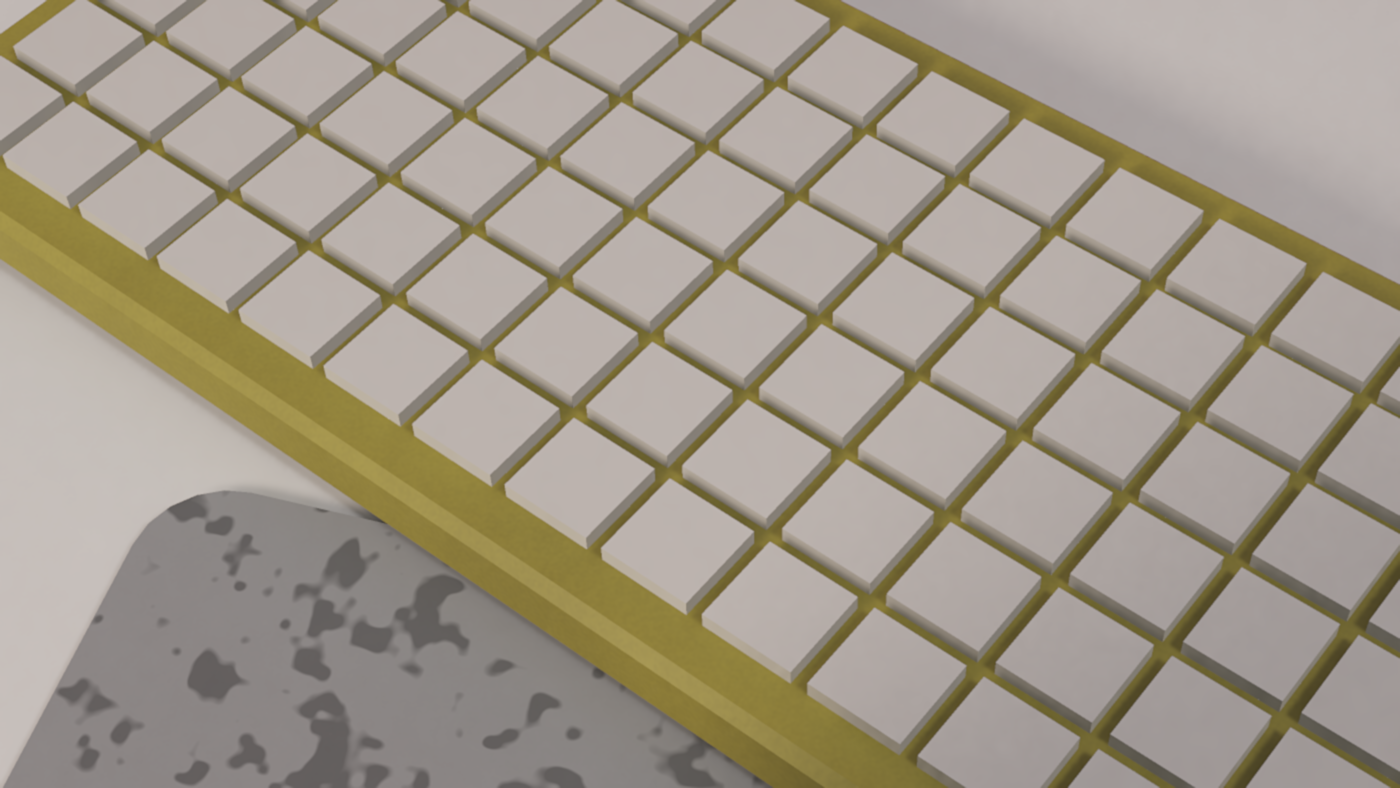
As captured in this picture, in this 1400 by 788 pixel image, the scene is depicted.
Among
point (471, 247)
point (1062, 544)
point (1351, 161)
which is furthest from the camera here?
point (1351, 161)

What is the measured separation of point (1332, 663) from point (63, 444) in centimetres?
20.3

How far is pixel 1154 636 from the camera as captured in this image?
344 mm

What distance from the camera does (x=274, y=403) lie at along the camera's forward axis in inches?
14.81

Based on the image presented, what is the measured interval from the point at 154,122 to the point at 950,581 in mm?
162

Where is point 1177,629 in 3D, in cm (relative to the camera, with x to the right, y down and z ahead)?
(6.9, 3.4, 34.4)

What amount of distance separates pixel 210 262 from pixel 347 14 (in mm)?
61

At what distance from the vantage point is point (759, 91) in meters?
0.41

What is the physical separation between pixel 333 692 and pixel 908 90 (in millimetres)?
144

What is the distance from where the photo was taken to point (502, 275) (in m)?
0.39

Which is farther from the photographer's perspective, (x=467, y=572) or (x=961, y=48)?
(x=961, y=48)

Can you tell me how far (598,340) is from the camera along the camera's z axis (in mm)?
377

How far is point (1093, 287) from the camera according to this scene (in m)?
0.38

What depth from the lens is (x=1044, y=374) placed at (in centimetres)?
37.0

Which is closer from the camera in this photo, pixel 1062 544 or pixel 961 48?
pixel 1062 544

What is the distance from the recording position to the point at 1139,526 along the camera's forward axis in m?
0.35

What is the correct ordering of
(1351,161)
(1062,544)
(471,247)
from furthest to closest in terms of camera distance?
1. (1351,161)
2. (471,247)
3. (1062,544)

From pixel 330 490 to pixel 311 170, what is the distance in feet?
0.18

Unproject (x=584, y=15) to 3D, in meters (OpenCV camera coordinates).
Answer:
(-0.021, -0.068, 0.428)

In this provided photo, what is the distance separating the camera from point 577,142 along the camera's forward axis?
1.327 feet

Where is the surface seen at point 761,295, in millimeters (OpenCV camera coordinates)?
(10, -16, 382)
